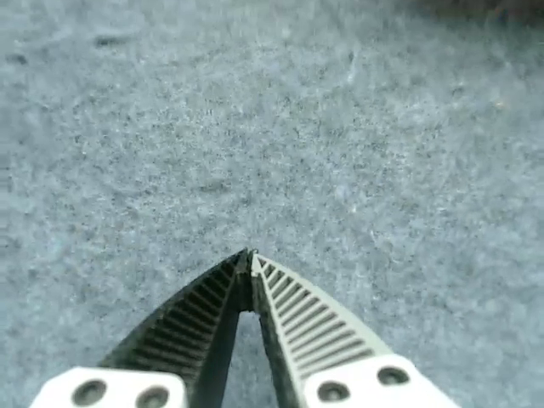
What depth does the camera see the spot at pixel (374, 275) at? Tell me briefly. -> The spot at pixel (374, 275) sits about 0.135 m away.
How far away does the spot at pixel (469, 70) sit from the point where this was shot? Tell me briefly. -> Maybe 0.142 m.
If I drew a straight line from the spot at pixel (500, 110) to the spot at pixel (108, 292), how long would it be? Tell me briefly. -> It's about 0.156 m.
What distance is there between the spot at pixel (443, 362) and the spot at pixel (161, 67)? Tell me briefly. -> They're about 0.148 m apart.
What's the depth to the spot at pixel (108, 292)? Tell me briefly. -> 0.139 m or so.
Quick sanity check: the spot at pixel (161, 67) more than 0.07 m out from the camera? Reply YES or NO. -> YES
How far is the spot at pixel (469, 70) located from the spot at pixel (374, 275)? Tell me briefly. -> ~0.083 m
